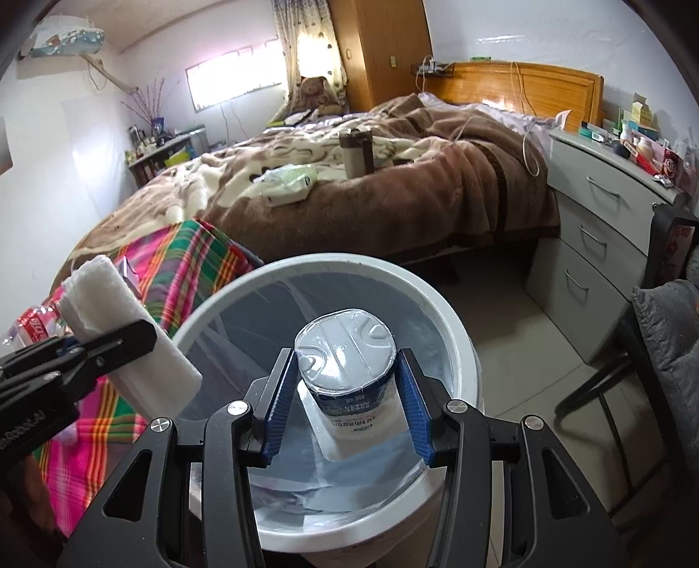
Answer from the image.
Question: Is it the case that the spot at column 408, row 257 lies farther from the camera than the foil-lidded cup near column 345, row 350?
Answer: Yes

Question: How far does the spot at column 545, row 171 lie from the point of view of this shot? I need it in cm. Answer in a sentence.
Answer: The spot at column 545, row 171 appears at a camera distance of 52.7 centimeters.

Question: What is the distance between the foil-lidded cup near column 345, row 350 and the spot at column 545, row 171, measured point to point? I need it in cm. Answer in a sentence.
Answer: Going straight from the foil-lidded cup near column 345, row 350 to the spot at column 545, row 171 covers 77.1 centimeters.

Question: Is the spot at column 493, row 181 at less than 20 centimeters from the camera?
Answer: No

